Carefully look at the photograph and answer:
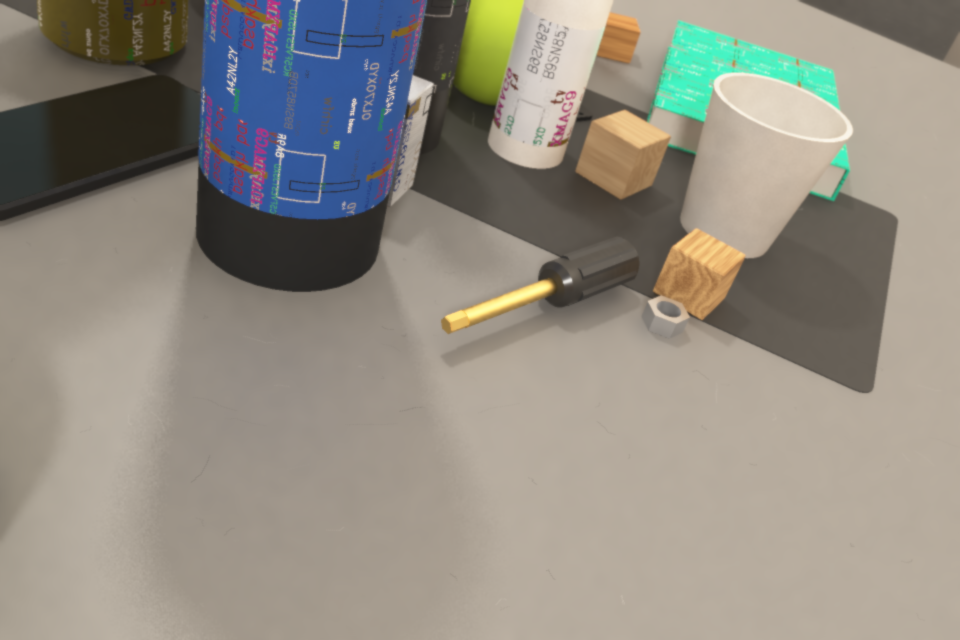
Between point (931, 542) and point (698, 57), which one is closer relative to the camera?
point (931, 542)

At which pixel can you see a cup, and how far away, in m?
(758,159), 0.481 m

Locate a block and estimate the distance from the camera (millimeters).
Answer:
[699, 272], 456 millimeters

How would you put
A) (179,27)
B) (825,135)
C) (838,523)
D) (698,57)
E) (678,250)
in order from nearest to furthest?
1. (838,523)
2. (678,250)
3. (825,135)
4. (179,27)
5. (698,57)

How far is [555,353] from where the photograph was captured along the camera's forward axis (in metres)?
0.42

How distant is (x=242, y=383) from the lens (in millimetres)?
359

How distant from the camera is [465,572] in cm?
31.3

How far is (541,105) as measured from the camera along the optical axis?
530mm

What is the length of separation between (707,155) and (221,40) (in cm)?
27.5

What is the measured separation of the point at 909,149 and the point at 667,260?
382 millimetres

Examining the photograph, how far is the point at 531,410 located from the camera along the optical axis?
0.39 m

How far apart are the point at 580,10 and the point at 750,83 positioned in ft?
0.37

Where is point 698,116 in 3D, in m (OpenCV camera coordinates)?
(0.149, -0.139, 0.616)

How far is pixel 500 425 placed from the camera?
1.227 ft

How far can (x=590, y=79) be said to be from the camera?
0.69 metres

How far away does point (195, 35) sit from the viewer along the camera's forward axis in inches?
23.34

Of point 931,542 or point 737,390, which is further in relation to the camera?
point 737,390

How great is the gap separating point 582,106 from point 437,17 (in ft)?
0.60

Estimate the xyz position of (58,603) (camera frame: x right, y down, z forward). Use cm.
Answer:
(-12.6, 8.5, 27.1)
